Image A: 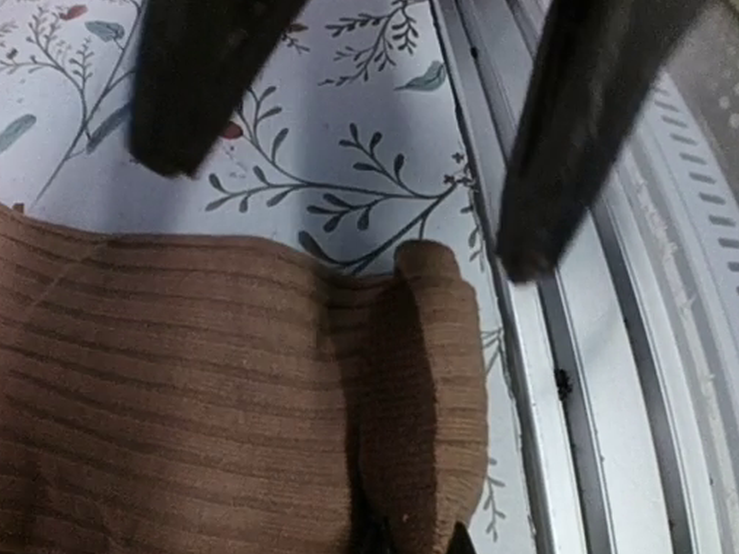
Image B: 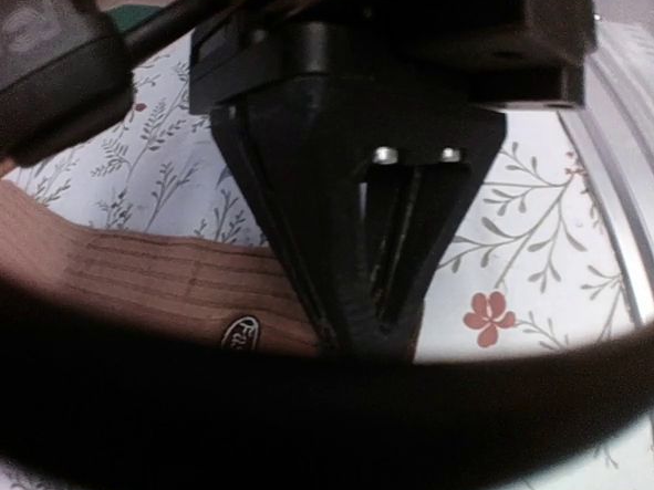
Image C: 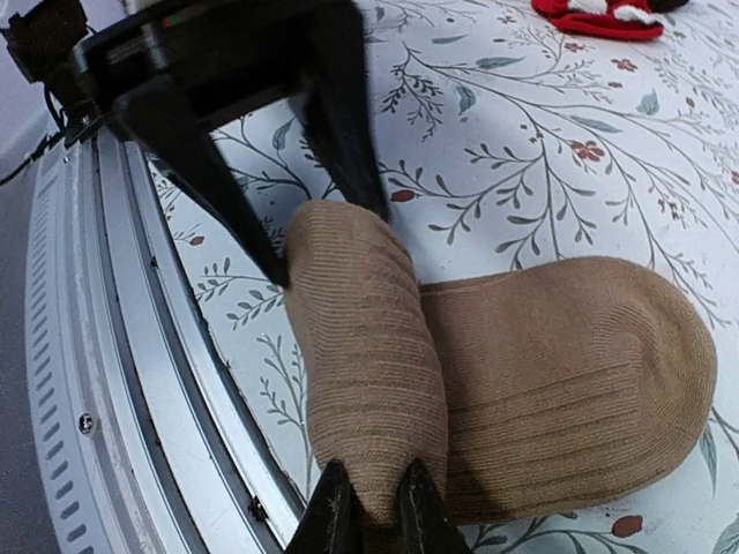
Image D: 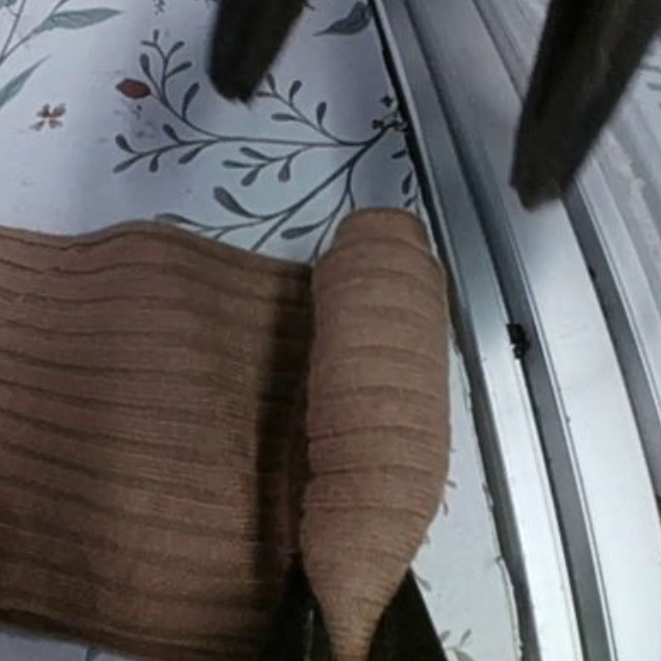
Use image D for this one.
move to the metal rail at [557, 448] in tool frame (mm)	right by 47 / up by 0 / forward by 34
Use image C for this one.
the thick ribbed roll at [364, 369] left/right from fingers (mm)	left by 3
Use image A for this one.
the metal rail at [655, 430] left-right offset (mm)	right by 69
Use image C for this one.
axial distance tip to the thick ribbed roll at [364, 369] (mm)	12
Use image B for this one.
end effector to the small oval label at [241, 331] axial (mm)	30
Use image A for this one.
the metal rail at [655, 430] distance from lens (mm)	130
